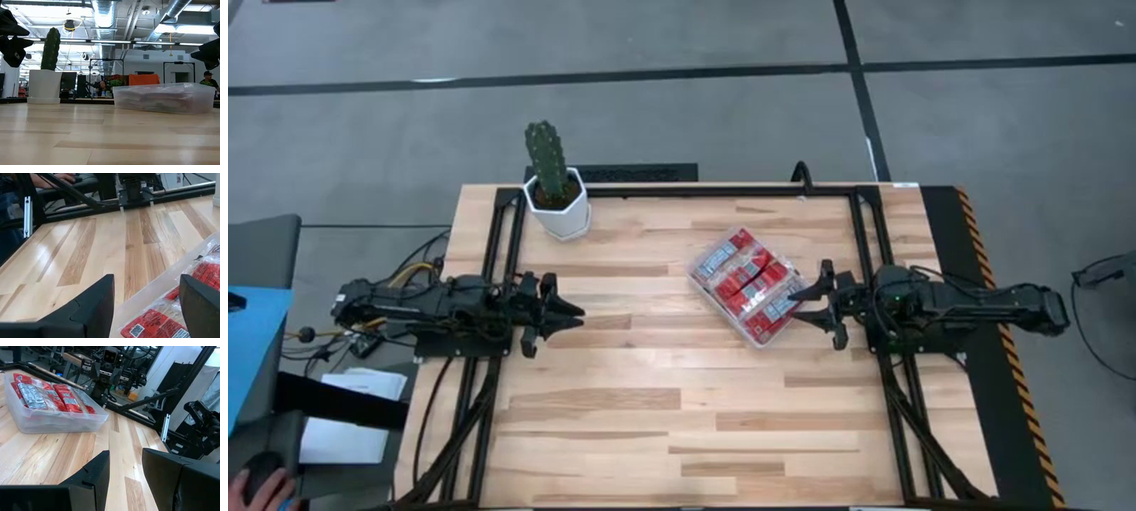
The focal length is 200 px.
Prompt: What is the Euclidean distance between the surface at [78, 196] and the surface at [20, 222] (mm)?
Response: 246

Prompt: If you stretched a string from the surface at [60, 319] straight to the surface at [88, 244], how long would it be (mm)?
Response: 477

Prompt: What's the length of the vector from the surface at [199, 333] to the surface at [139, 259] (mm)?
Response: 331

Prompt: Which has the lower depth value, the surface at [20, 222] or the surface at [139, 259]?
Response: surface at [139, 259]

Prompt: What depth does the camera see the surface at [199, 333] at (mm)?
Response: 80

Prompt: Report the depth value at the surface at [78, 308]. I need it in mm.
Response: 70

